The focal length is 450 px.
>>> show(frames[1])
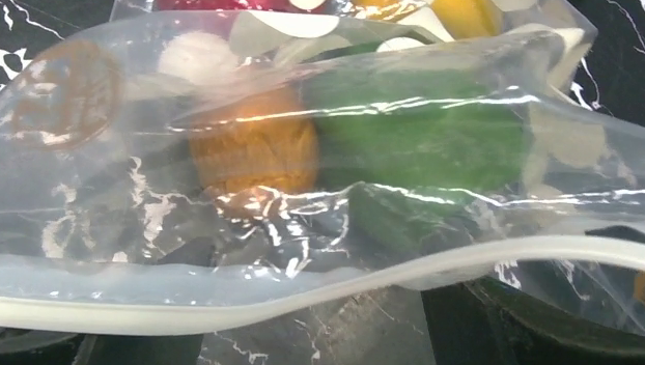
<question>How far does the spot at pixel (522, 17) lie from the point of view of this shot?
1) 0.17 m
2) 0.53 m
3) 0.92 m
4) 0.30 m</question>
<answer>1</answer>
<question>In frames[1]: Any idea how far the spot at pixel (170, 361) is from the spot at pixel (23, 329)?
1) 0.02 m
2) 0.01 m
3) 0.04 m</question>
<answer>3</answer>
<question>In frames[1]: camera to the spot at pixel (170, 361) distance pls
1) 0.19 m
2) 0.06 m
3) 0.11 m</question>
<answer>3</answer>
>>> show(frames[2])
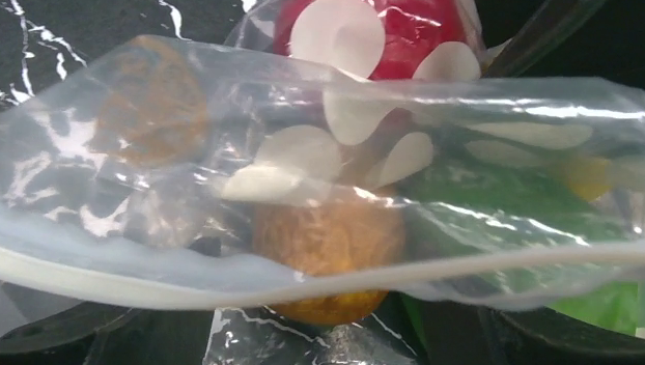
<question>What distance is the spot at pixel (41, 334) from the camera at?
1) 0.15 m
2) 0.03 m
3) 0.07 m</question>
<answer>3</answer>
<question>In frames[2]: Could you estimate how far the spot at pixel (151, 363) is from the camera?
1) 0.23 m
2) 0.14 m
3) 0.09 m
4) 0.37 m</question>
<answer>3</answer>
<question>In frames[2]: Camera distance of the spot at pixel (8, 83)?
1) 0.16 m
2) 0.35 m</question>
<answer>1</answer>
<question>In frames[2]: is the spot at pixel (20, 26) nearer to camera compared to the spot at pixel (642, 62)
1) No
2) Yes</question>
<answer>1</answer>
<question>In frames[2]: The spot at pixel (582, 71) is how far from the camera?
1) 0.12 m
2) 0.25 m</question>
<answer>1</answer>
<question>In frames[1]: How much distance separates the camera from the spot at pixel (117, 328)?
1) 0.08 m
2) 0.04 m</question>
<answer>1</answer>
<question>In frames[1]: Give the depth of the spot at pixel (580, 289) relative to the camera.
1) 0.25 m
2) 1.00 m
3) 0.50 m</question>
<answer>1</answer>
